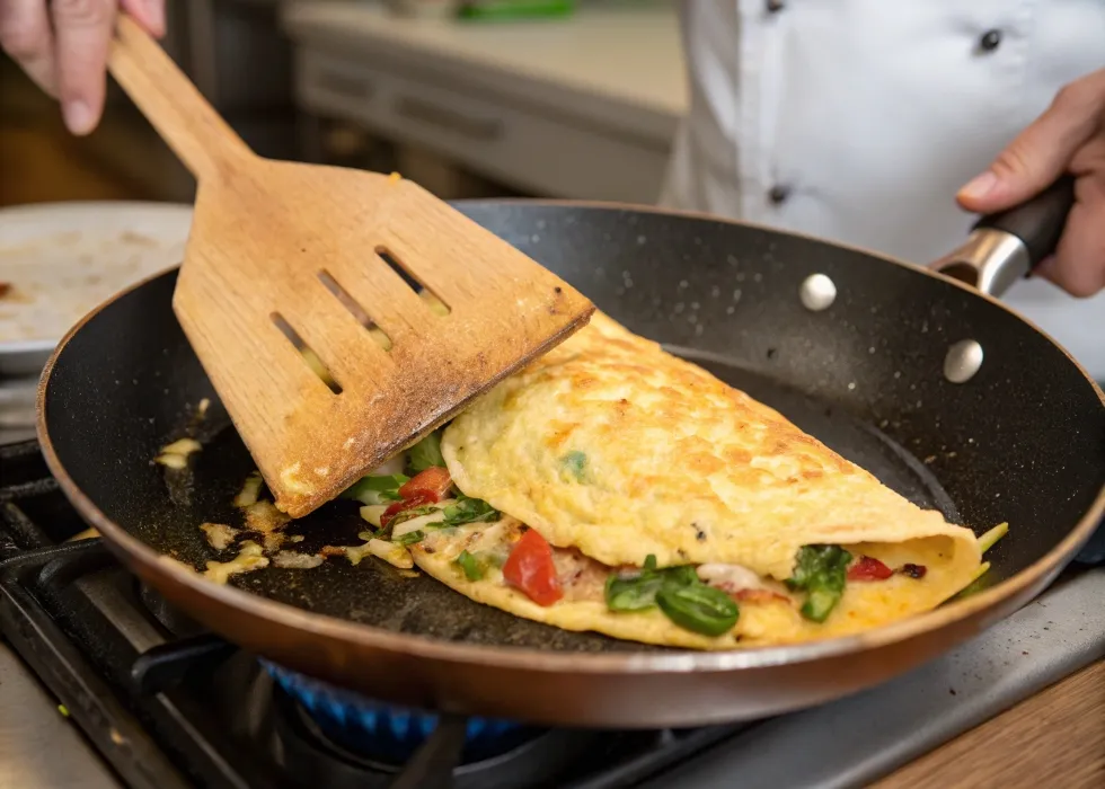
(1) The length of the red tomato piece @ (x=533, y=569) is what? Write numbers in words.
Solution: twenty-two millimetres
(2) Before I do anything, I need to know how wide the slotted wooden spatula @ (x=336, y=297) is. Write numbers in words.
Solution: ninety-five millimetres
